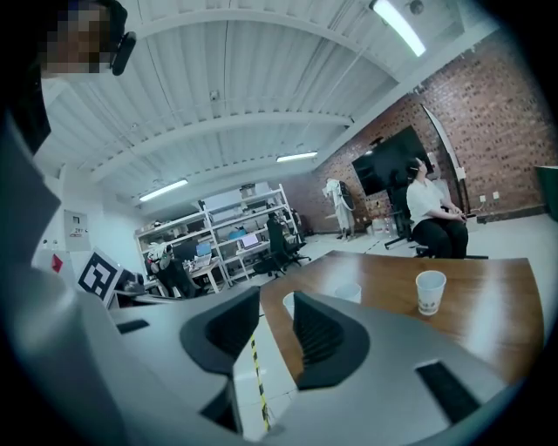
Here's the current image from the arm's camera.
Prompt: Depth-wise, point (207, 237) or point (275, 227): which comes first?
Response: Point (275, 227).

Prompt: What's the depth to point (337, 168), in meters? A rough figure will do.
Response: 3.5 metres.

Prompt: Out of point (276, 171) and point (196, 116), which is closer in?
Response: Point (196, 116).

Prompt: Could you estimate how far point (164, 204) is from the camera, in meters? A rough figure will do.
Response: 2.8 metres.

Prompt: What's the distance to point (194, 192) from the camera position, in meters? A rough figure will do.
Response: 3.1 metres.

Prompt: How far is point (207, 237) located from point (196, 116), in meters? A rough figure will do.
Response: 2.4 metres.

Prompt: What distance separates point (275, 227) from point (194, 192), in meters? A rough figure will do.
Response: 2.5 metres.

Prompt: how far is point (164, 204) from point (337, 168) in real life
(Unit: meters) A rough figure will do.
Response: 4.9 metres.

